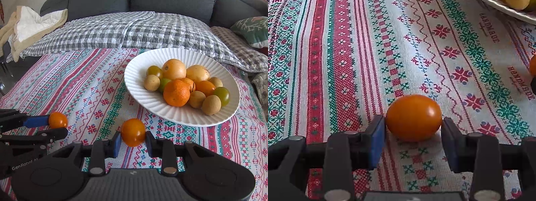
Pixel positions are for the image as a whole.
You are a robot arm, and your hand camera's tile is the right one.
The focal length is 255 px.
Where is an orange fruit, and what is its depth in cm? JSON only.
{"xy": [414, 118], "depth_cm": 14.4}
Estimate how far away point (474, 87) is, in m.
0.20
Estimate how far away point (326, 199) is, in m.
0.06
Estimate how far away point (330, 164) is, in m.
0.08
